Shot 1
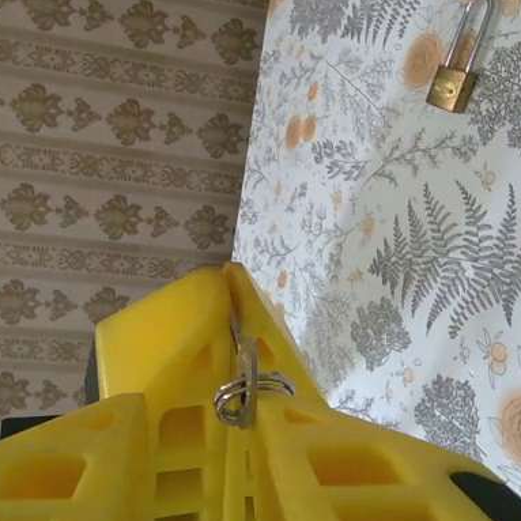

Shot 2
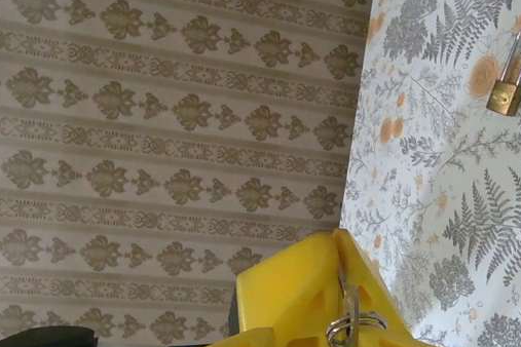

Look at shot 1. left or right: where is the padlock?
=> right
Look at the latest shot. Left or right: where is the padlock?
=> right
